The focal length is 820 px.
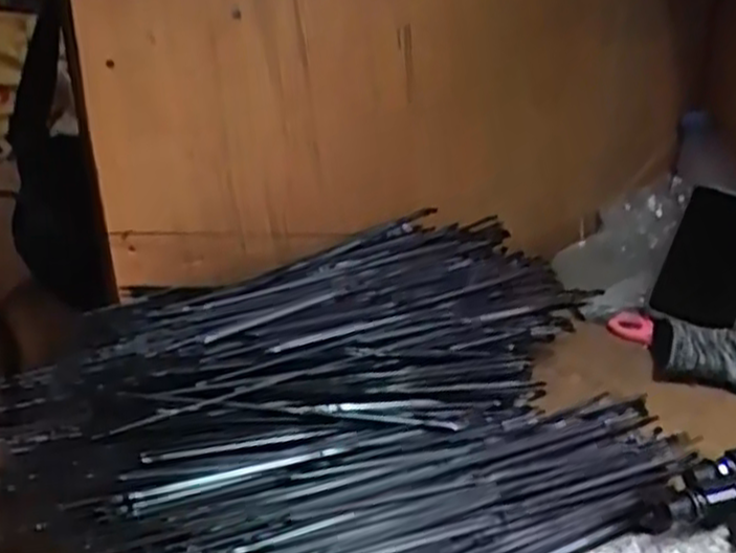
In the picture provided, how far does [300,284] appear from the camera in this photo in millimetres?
588

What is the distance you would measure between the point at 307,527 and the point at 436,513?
0.071m

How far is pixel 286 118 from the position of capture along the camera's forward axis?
2.132 feet

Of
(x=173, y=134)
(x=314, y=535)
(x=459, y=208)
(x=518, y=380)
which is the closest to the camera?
(x=314, y=535)

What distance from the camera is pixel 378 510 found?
0.452 m

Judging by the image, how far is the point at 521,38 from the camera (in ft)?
2.147

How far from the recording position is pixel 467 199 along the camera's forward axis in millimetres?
724

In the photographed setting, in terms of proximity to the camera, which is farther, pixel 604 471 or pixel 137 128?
pixel 137 128

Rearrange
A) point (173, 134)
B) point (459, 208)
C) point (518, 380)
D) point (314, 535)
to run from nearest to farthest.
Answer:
point (314, 535) → point (518, 380) → point (173, 134) → point (459, 208)

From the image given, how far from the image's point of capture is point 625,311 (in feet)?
2.324

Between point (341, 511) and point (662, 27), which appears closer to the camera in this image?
point (341, 511)

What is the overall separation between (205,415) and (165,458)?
0.035 m

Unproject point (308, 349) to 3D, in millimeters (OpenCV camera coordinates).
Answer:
(-39, 48, 545)

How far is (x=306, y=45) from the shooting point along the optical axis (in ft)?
1.986

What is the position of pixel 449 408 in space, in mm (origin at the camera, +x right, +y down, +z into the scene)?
(54, 87, 538)

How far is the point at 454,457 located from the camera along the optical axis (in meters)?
0.497

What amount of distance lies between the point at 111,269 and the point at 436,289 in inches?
9.88

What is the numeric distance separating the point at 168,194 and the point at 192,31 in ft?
0.459

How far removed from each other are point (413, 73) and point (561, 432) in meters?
0.305

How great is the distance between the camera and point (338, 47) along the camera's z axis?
24.00 inches

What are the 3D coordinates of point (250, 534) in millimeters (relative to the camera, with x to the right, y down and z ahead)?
(-63, 138, 440)

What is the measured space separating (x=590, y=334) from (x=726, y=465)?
0.270 metres
